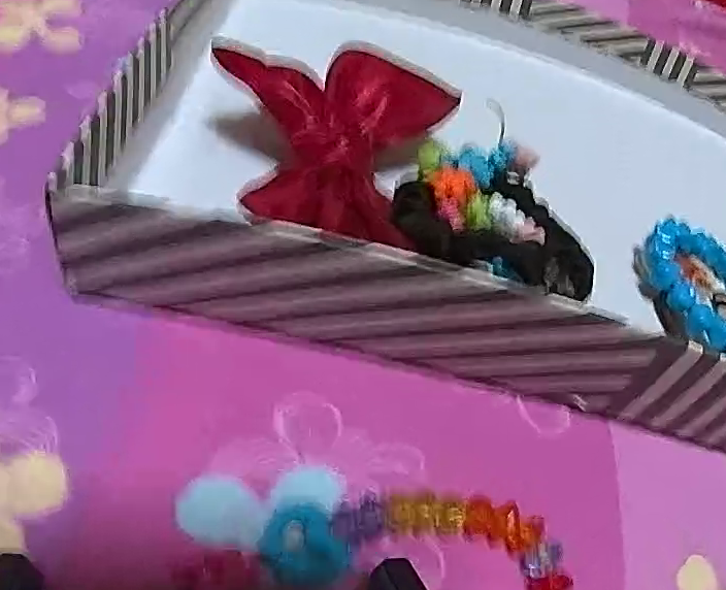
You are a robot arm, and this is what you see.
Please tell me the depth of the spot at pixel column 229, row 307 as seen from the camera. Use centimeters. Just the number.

15.1

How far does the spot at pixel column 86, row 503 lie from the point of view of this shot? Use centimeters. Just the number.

11.9

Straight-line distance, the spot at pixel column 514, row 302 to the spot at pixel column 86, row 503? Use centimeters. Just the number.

10.2

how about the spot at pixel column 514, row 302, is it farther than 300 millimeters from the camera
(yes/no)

no

